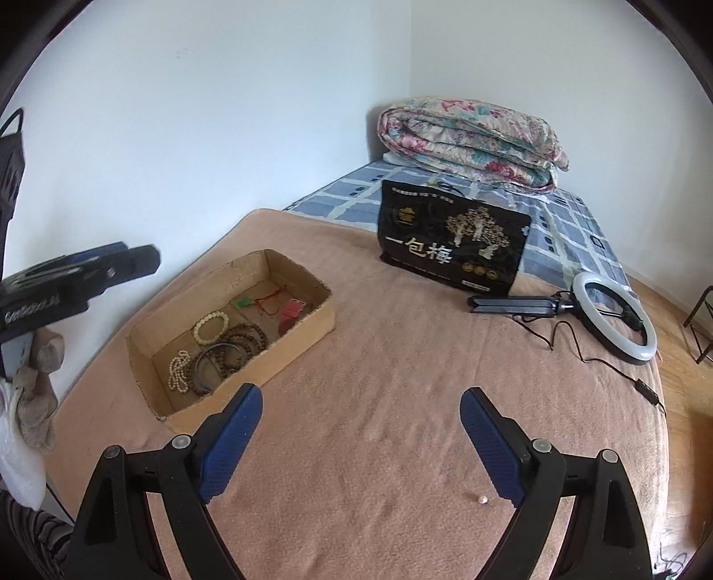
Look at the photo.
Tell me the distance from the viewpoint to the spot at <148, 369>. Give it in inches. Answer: 11.3 in
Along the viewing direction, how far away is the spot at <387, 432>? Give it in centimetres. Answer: 27.2 cm
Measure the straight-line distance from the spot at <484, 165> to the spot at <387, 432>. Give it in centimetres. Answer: 99.0 cm
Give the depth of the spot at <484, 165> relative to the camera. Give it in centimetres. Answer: 84.8 cm
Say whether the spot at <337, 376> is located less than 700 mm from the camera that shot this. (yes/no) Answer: Yes
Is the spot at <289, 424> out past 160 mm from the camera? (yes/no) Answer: Yes
